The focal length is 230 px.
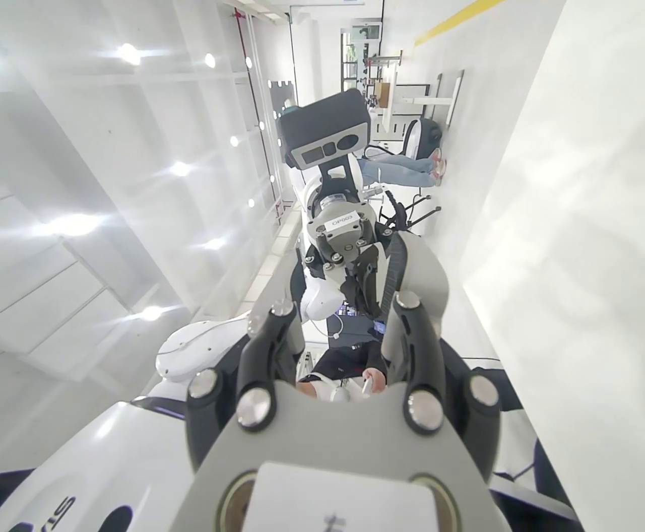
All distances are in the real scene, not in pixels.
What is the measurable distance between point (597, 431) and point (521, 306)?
137 millimetres

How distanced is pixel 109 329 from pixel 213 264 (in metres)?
1.780

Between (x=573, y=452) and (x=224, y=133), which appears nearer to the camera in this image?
(x=573, y=452)

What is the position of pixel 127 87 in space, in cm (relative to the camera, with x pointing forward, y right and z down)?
(322.5, -308.3, -232.4)

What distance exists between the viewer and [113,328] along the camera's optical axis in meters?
3.429

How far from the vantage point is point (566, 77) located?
0.266 meters

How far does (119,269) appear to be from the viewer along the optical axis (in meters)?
3.413

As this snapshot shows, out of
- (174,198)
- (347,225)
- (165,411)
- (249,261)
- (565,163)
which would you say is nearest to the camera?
(347,225)

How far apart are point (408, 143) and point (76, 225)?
4417 millimetres

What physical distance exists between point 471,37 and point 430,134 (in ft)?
2.552

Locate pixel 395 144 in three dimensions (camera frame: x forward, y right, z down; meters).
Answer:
(3.486, 0.842, -1.621)

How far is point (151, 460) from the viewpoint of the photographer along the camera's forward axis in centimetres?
27.5

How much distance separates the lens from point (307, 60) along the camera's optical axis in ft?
18.625

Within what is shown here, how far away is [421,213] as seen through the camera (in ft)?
9.830

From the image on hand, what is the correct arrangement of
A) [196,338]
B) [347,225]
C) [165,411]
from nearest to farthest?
[347,225], [165,411], [196,338]

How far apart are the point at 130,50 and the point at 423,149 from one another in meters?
4.418

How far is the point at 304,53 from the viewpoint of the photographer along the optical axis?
18.468 ft

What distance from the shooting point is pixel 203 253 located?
4.489 metres

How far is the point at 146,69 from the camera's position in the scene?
134.36 inches

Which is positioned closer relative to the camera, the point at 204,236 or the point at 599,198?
the point at 599,198

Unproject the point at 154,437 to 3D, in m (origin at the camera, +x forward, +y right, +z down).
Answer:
(0.297, -0.248, 0.249)

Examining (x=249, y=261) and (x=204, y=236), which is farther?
(x=249, y=261)

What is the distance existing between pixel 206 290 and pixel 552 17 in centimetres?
556.7
